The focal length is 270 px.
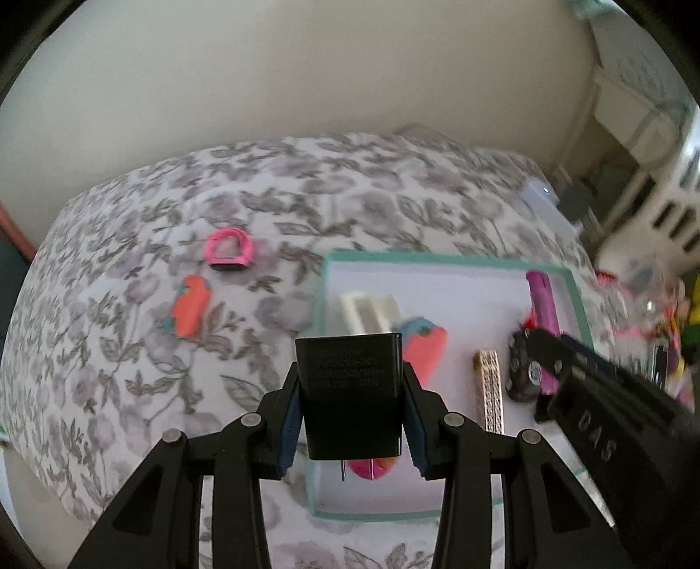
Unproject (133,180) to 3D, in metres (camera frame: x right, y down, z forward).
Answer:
(-0.481, -0.267, 0.411)

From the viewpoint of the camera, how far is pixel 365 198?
0.329m

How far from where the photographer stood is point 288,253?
0.287m

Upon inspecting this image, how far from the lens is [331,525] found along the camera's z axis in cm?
16.9

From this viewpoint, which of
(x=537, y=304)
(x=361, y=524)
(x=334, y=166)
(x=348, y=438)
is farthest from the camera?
(x=334, y=166)

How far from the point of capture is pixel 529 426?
7.78 inches

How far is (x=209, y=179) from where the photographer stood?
37.5cm

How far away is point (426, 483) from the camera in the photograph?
184 millimetres

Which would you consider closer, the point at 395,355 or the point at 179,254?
the point at 395,355

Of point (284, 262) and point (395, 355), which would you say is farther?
point (284, 262)

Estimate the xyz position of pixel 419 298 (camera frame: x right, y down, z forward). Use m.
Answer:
(0.070, -0.003, 0.264)

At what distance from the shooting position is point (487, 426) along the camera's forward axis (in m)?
0.189

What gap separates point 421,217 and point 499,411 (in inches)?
9.38

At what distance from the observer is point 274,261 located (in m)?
0.290

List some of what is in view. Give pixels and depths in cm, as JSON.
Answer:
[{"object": "black charger", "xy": [350, 394], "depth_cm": 9.9}]

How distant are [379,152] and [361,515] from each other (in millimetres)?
464

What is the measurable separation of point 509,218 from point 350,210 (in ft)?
0.743

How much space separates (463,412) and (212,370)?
0.240 metres
